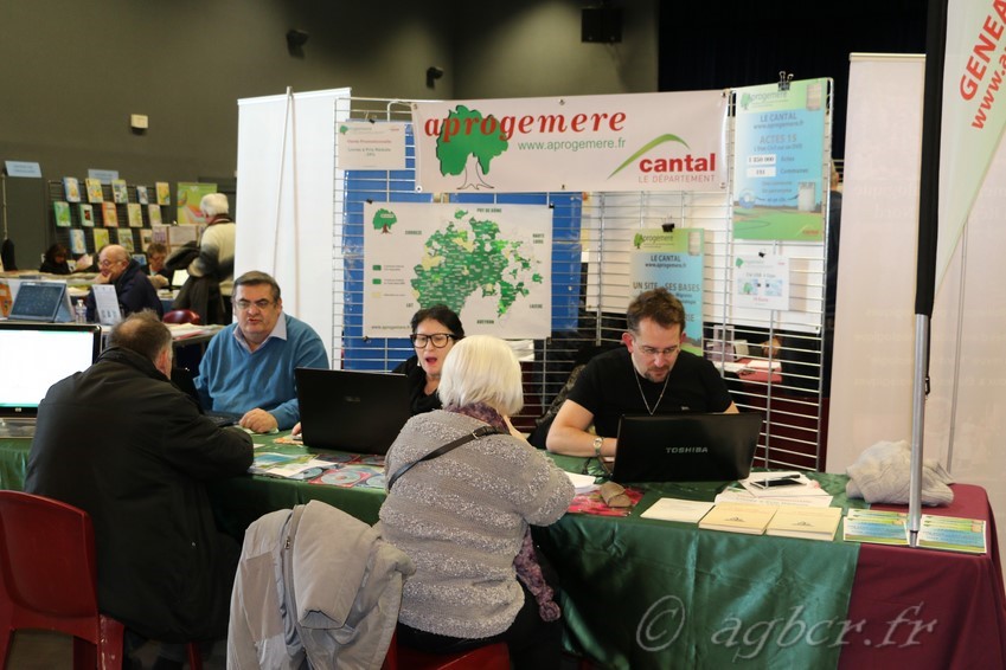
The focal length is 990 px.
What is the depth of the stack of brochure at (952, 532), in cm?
232.8
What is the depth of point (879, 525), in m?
2.393
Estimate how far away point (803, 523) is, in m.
2.418
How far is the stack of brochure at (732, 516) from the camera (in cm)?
246.1
